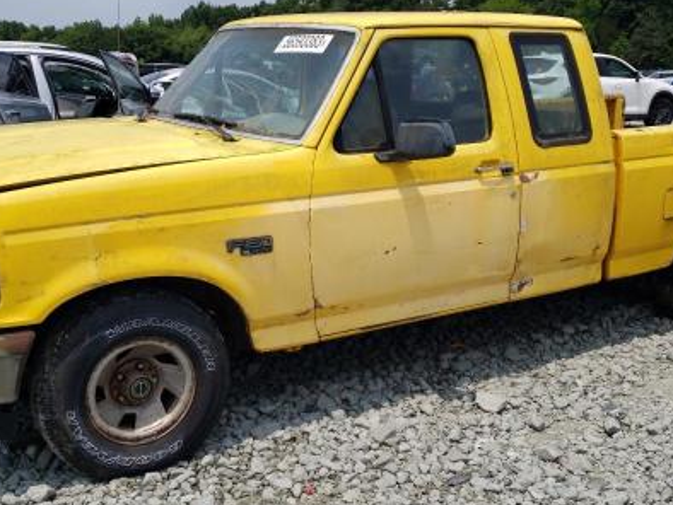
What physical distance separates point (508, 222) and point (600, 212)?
2.46 feet

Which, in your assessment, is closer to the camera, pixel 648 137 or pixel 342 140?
pixel 342 140

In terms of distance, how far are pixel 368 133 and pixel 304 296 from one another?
2.81 ft

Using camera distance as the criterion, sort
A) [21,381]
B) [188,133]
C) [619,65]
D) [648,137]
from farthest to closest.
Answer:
[619,65] → [648,137] → [188,133] → [21,381]

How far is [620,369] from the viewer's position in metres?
5.06

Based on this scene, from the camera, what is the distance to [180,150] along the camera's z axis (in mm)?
3898

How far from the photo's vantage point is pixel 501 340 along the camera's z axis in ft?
17.8

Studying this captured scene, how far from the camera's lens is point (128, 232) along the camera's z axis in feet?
11.7

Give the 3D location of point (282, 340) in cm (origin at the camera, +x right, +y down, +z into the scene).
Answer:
(-26, 42, 406)

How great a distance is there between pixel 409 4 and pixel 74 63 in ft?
188

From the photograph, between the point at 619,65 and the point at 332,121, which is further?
the point at 619,65

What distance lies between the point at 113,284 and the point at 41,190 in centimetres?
50

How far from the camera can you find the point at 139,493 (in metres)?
3.69

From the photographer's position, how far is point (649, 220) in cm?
522

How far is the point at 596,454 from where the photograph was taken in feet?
13.4

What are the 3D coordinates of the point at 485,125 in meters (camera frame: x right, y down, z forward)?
(0.80, -0.68, 4.52)

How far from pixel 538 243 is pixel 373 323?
1.13m

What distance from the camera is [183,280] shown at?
12.6ft

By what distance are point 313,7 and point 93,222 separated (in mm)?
52631

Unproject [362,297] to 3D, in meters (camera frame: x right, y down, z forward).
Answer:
(0.13, 0.22, 4.20)

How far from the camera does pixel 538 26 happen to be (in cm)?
488

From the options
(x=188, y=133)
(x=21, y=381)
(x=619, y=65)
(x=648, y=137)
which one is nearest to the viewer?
(x=21, y=381)

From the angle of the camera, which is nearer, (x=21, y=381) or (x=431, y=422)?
(x=21, y=381)
